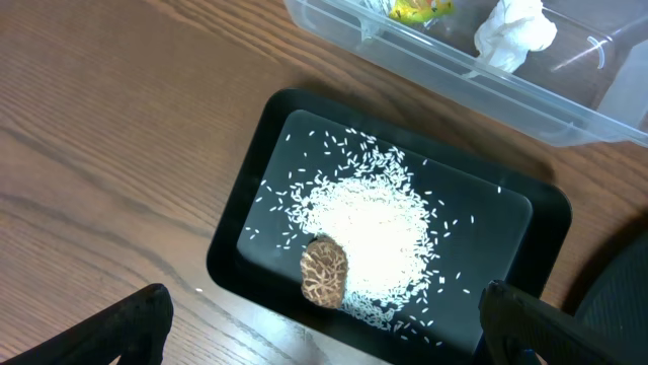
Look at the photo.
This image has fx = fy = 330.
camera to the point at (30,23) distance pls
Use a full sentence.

Measured from the camera, the point at (30,23) is 14.1 inches away.

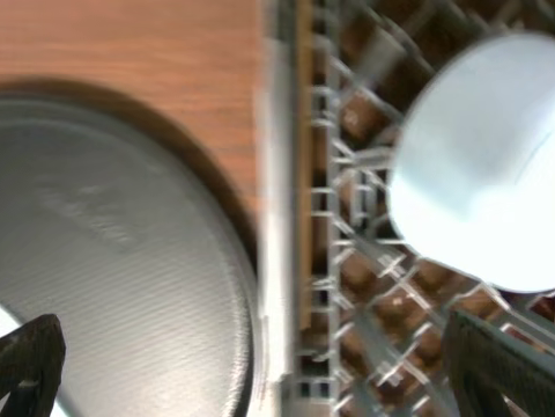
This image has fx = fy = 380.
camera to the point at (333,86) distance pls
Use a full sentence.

Measured from the camera, the point at (333,86) is 10.0 inches away.

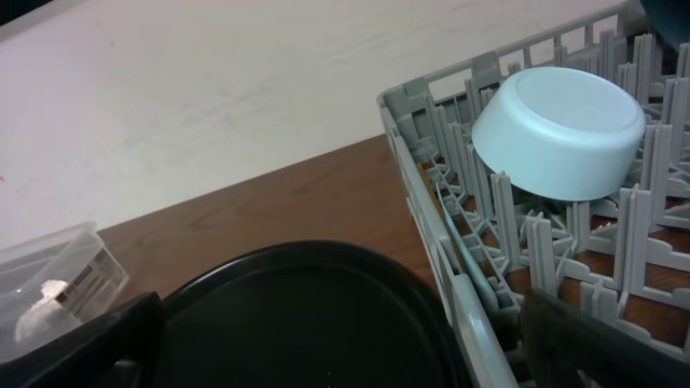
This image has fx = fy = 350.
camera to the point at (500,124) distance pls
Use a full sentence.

Measured from the camera, the point at (500,124) is 10.1 inches away.

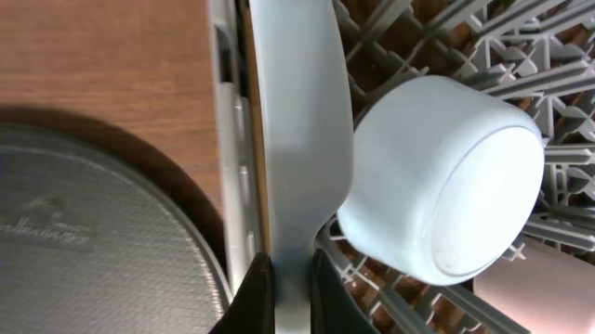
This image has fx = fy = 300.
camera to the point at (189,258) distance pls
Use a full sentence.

Measured from the camera, the point at (189,258) is 9.6 inches away.

